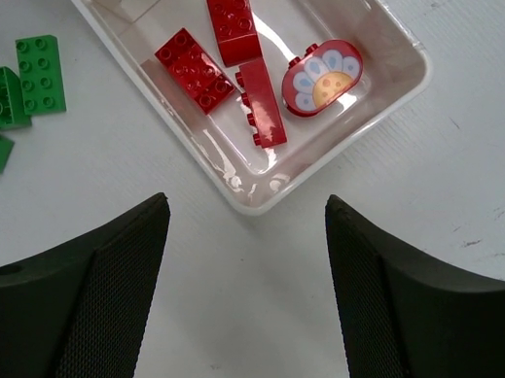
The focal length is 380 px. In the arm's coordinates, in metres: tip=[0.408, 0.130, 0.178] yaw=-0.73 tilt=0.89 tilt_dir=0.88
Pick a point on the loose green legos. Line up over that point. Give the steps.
Loose green legos: pixel (9, 101)
Going straight down, the gripper lands at: (265, 182)
Gap right in the picture: about -0.210 m
Gap up in the picture: about 0.065 m
Picture right, in the arm's axes = (cos(yaw), sin(yaw)) = (cos(-0.73), sin(-0.73)) = (0.745, -0.667)
Picture up, in the arm's axes = (-sin(yaw), cos(yaw)) = (0.667, 0.745)
Move = gap right * picture right + gap up * picture up = -0.210 * (0.745, -0.667) + 0.065 * (0.667, 0.745) = (-0.113, 0.188) m
Goal = tip + move = (0.408, 0.130) + (-0.113, 0.188) = (0.295, 0.318) m
Distance to move = sqrt((-0.113)^2 + 0.188^2) = 0.219 m
Lined up already (within 0.02 m)? 0.219 >= 0.02, so no
